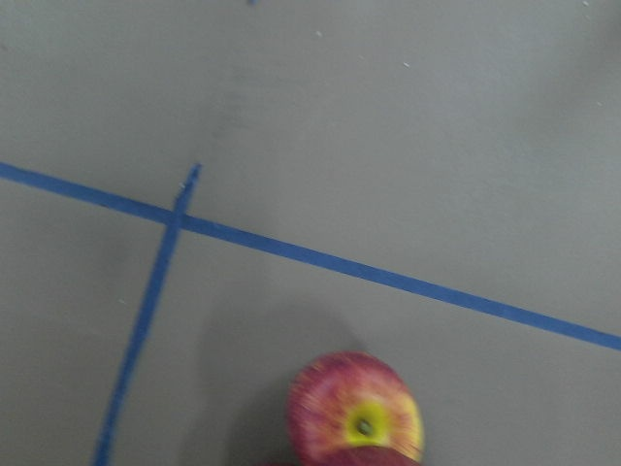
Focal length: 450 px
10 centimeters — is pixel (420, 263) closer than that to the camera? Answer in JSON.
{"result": false}
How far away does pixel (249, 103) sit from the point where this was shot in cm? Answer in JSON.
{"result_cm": 31.8}
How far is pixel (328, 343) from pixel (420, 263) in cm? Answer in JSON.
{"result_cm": 8.4}
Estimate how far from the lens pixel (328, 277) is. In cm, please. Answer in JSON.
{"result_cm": 30.0}
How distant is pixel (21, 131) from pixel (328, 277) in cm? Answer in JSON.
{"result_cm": 22.3}
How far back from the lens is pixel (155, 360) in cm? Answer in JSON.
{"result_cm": 27.5}
